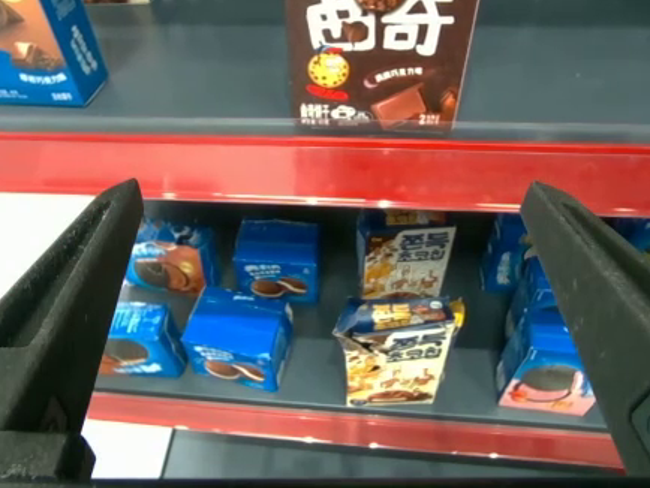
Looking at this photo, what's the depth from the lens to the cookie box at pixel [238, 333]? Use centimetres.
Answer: The camera sees the cookie box at pixel [238, 333] at a depth of 54.3cm.
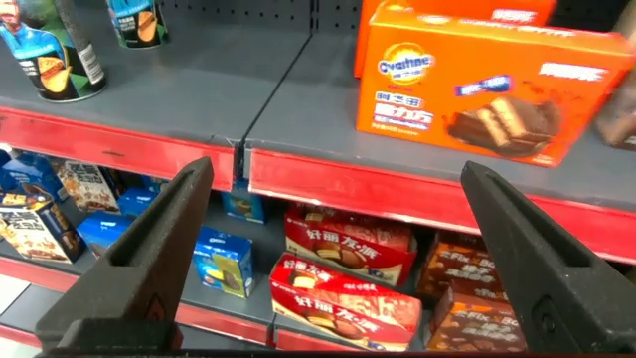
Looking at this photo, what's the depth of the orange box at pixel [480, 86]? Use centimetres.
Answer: The camera sees the orange box at pixel [480, 86] at a depth of 25.7cm.
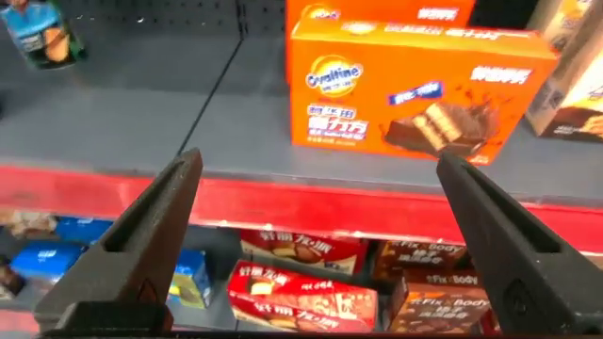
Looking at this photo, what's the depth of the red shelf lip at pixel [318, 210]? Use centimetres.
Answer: The camera sees the red shelf lip at pixel [318, 210] at a depth of 25.8cm.
